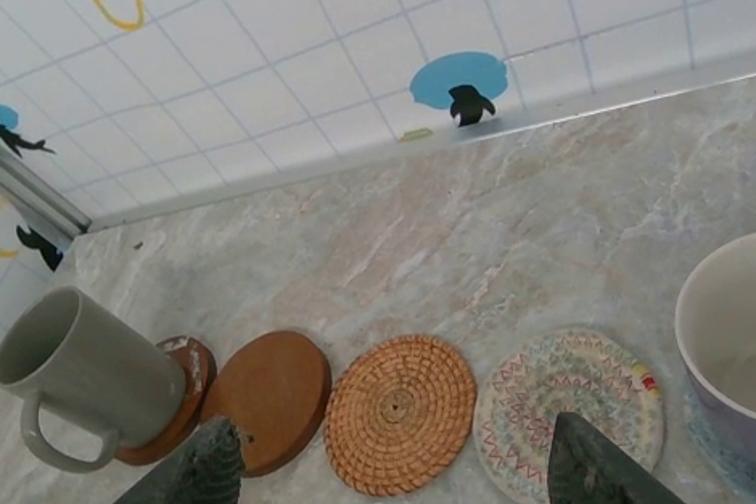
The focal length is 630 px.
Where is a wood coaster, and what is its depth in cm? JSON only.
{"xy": [272, 387], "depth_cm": 45.9}
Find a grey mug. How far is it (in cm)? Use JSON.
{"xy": [73, 359], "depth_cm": 42.0}
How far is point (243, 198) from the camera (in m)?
0.663
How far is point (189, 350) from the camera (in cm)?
52.8
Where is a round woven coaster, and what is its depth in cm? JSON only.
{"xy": [401, 404], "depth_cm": 40.5}
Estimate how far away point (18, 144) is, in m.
0.753
